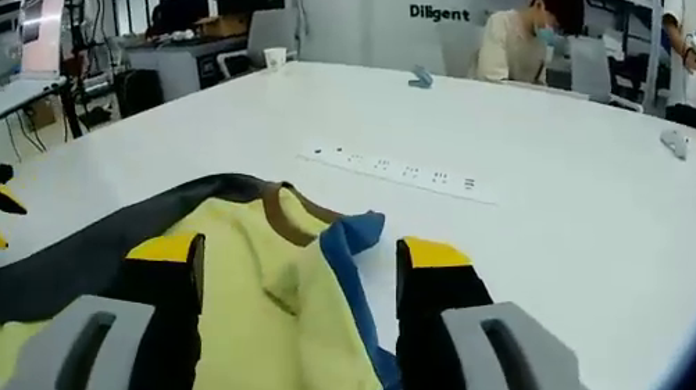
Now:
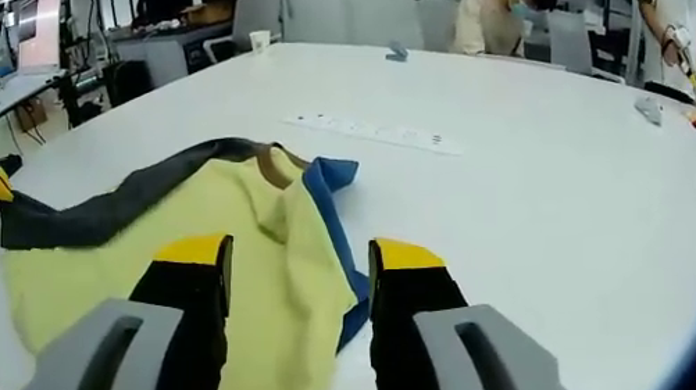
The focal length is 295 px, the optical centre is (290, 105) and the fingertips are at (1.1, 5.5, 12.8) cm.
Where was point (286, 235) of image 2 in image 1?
[299, 305]
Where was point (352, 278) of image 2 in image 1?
[376, 361]
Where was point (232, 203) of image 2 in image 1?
[233, 255]
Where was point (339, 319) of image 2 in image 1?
out of view
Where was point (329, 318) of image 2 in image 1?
out of view
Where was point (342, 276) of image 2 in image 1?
[366, 362]
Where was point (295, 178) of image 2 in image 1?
[309, 233]
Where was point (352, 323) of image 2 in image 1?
out of view
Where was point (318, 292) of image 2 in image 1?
[337, 383]
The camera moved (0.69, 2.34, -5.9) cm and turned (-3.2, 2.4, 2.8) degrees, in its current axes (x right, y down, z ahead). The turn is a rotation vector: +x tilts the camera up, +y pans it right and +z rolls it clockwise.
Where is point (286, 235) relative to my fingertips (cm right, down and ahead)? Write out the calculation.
Match in image 1: (299, 305)
Lens distortion: too large to triangulate
Depth ≈ 25.6 cm
Right of the camera ≈ -0.3 cm
Down from the camera ≈ 12.1 cm
Offset = (right, down, depth) − fingertips = (-0.3, 12.1, 25.6) − (1.1, 5.5, 12.8) = (-1.4, 6.6, 12.8) cm
Between the fingers? no
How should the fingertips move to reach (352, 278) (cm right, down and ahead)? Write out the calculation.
Match in image 1: (376, 361)
Lens distortion: too large to triangulate
Depth ≈ 20.9 cm
Right of the camera ≈ 5.1 cm
Down from the camera ≈ 14.2 cm
Offset = (right, down, depth) − fingertips = (5.1, 14.2, 20.9) − (1.1, 5.5, 12.8) = (4.0, 8.7, 8.1) cm
Between the fingers? no
